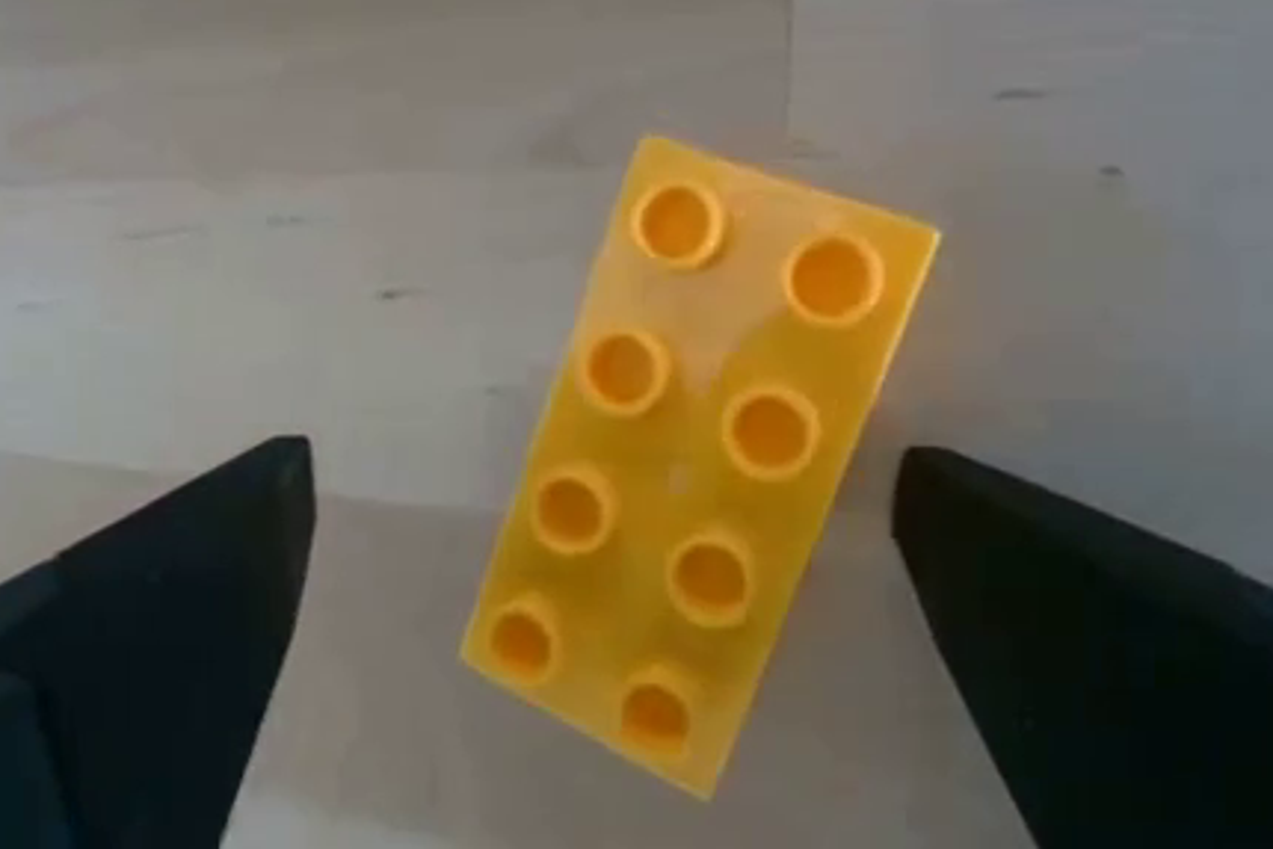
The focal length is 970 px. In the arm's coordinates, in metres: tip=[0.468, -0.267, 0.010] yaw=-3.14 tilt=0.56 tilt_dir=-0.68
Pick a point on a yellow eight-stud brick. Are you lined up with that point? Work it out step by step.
Yellow eight-stud brick: pixel (720, 495)
Spot straight below the gripper: (610, 477)
Gap right in the image ≈ 0.015 m
Gap up in the image ≈ 0.000 m
Image right, in the arm's axes = (cos(yaw), sin(yaw)) = (cos(-3.14), sin(-3.14)) = (-1.000, -0.002)
Image up, in the arm's axes = (-sin(yaw), cos(yaw)) = (0.002, -1.000)
Move = gap right × image right + gap up × image up = 0.015 × (-1.000, -0.002) + 0.000 × (0.002, -1.000) = (-0.015, 0.000) m
Target = tip + move = (0.468, -0.267) + (-0.015, 0.000) = (0.453, -0.267) m
Length of the move = √((-0.015)² + 0.000²) = 0.015 m
Lined up (within 0.02 m)? 0.015 < 0.02, so yes
